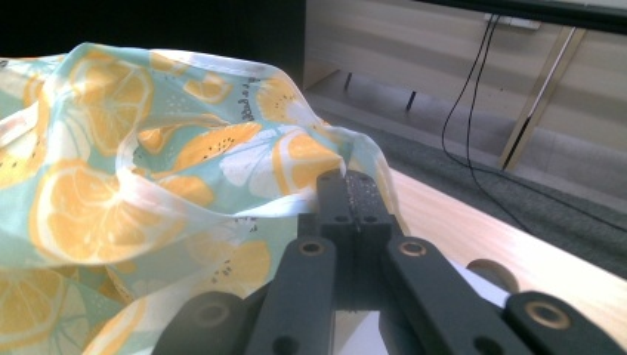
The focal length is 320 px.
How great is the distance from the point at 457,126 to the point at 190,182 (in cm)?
171.5

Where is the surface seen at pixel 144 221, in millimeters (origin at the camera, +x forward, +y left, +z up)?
(113, 60, -16)

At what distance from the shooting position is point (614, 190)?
1262 mm

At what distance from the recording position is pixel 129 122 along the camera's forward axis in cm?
15.1

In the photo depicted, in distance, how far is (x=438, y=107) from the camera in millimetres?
1809

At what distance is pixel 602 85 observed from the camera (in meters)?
1.028

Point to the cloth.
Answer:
[133,184]

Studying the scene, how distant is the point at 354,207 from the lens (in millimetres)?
90

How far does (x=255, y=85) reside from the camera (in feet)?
0.554

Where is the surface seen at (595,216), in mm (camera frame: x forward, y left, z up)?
(1196, -1058, -149)

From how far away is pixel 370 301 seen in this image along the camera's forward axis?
3.17 inches

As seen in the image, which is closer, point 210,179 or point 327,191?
point 327,191

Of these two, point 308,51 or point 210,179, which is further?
point 308,51

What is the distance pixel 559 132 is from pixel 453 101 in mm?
401

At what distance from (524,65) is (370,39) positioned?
62.8cm

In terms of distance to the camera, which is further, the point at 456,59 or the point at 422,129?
the point at 422,129

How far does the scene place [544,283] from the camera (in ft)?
1.021

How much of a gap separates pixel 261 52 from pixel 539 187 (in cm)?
124.1
